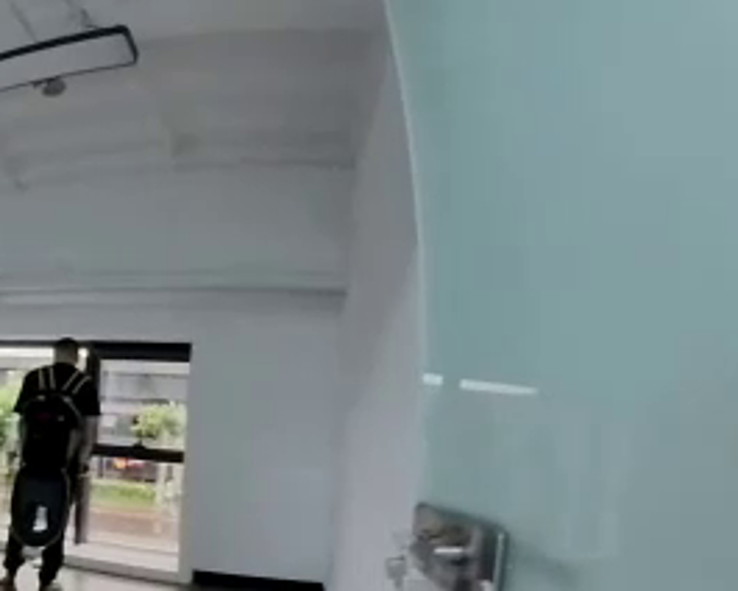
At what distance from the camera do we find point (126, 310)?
2.882 metres

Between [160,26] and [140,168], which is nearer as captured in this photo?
[160,26]

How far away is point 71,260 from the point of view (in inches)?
107.53

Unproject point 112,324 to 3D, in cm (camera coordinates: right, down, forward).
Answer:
(-192.3, 14.5, 283.3)

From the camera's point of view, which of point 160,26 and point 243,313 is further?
point 243,313

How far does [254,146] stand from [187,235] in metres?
0.856

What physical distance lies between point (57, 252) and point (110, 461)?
5.851 ft

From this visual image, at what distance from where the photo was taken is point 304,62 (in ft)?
8.642

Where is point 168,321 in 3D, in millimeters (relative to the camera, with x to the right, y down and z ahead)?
(-1461, 148, 2911)

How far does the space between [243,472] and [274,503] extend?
31.7cm

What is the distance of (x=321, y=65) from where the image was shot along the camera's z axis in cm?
266.8

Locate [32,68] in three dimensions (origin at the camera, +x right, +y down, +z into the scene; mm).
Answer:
(-1506, -1281, 1637)

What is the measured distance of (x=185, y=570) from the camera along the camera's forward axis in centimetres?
238.9

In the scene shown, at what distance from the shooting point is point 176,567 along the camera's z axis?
7.832ft

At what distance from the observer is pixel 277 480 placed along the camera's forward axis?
273.7 cm

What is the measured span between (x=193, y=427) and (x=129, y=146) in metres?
2.278

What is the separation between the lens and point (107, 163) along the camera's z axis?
9.725 feet

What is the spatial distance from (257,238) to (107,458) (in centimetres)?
211.9

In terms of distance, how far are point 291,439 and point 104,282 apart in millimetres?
1713

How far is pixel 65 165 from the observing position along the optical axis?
2.874 metres
